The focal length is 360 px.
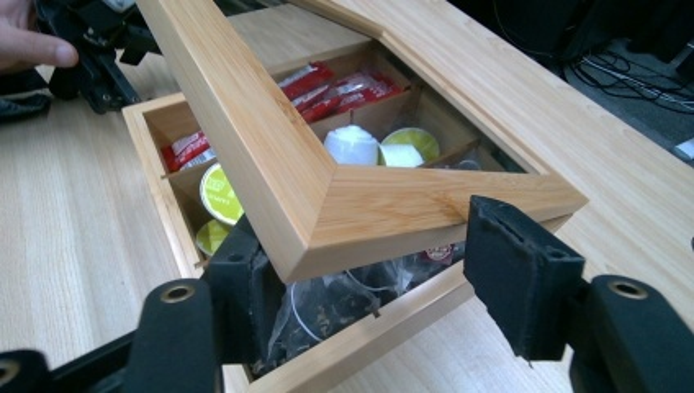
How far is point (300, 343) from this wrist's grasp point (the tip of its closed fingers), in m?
0.102

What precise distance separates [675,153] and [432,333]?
63.38 inches

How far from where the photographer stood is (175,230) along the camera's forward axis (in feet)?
0.662

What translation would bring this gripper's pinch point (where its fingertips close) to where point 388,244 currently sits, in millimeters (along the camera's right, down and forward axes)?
(2, 5, -24)

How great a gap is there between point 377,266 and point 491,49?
1.305 feet

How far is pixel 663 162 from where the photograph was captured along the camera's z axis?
37.2 cm

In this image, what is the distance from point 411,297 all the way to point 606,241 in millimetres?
228

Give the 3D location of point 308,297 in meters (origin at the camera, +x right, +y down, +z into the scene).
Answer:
(-0.021, 0.056, 0.198)

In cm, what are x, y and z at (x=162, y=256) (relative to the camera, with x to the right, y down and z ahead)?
(-14.0, 4.6, 27.0)

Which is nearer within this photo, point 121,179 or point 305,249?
point 305,249

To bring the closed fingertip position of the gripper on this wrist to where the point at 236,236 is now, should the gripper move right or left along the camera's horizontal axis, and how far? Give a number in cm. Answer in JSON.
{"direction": "left", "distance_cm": 3.4}

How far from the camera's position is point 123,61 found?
36.0 cm

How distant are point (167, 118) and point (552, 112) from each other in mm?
401

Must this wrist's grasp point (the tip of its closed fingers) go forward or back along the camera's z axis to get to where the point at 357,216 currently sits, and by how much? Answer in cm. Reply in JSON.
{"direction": "back", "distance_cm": 2.9}

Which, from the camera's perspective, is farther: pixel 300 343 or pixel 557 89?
pixel 557 89

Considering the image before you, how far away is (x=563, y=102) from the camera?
421mm

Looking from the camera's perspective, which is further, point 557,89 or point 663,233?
point 557,89

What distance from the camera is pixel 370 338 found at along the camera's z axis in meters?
0.174

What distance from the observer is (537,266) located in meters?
0.071

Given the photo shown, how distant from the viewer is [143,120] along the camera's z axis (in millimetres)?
252

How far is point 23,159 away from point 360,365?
0.343 m

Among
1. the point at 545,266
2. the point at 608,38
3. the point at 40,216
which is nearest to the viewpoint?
the point at 545,266

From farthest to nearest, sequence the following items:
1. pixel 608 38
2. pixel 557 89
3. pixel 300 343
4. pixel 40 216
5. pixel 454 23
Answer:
pixel 608 38
pixel 454 23
pixel 557 89
pixel 40 216
pixel 300 343

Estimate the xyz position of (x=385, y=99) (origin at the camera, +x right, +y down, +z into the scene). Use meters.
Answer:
(0.031, -0.078, 0.285)

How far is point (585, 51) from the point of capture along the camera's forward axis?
1.612 m

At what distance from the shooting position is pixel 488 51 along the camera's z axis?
18.68 inches
